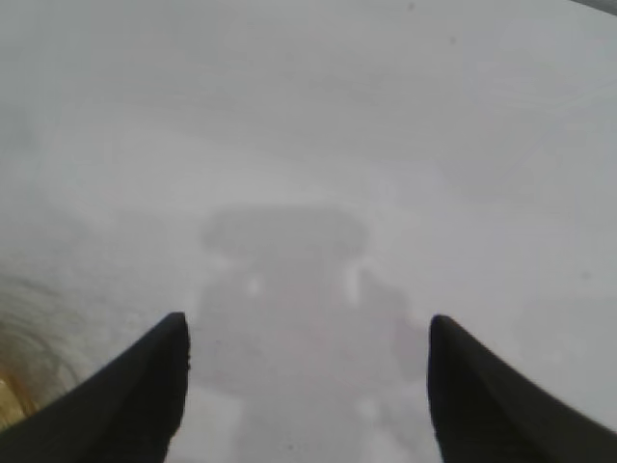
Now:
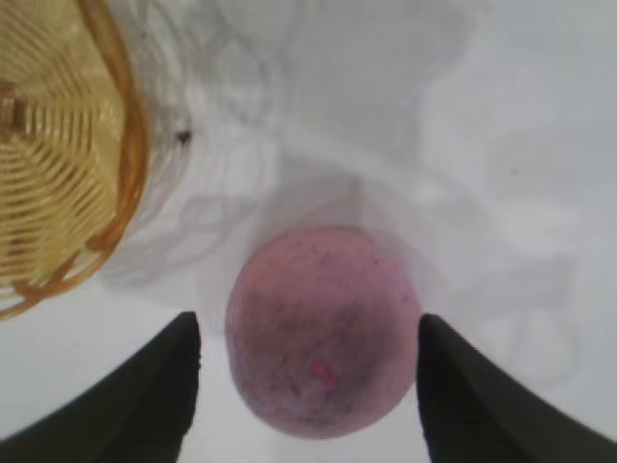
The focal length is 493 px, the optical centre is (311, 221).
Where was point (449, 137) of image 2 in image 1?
[244, 448]
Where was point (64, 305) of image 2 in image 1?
out of view
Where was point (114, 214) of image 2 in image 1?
out of view
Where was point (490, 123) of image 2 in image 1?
[267, 437]
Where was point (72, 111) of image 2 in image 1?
out of view
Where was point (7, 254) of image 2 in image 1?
out of view
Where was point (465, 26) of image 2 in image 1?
[244, 382]
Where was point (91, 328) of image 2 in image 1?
out of view
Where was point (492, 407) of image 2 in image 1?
on the gripper
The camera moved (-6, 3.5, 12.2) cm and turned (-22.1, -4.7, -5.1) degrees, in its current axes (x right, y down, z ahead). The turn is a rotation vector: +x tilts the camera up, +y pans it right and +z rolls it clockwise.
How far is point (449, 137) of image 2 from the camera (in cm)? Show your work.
In image 1: (244, 448)
Lens distortion: small
Without the rotation = (244, 448) rotated by (22.1, 4.7, 5.1) degrees = (279, 239)
Shift in x = 279 - 449 = -170 px
Pixels from centre = 279 - 311 = -32 px
Depth = (focal length * move right - pixels from centre * move ahead) / shift = (493 * (-6) - (-32) * 12.2) / (-170) = (-2958 - (-390.4)) / (-170) = -2567.6 / (-170) = 15.1 cm
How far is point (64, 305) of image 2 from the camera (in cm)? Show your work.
In image 1: out of view, so can't triangulate
Depth by eye: about 17.3 cm
